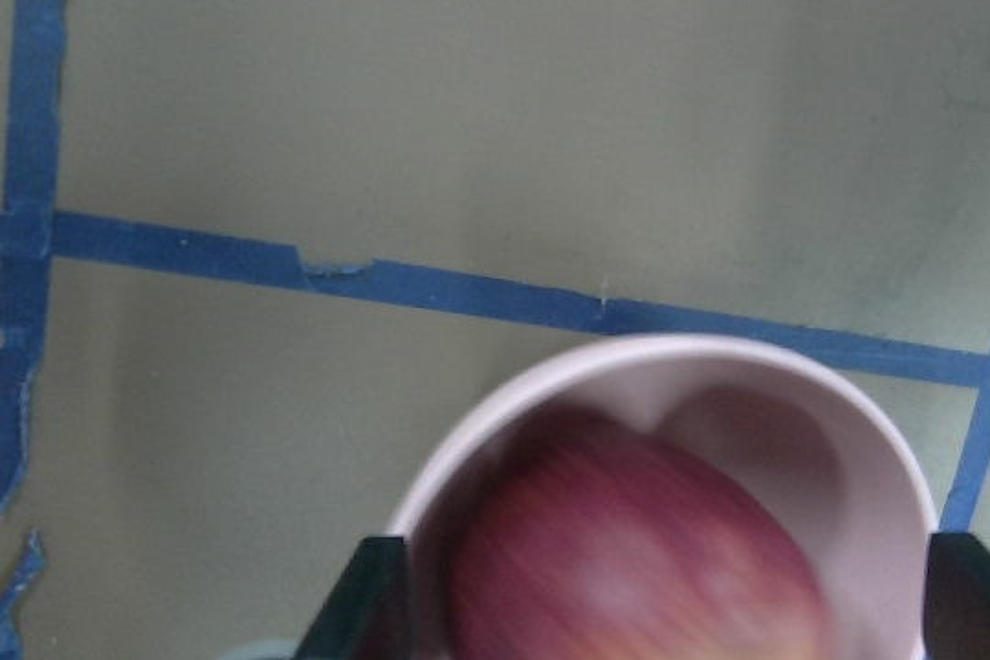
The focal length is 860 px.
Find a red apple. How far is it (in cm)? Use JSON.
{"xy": [642, 624], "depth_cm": 15.6}
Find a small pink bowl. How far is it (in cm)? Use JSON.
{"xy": [756, 407], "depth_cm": 20.5}
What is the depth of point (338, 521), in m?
0.21
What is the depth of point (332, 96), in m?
0.19
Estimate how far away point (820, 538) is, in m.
0.21
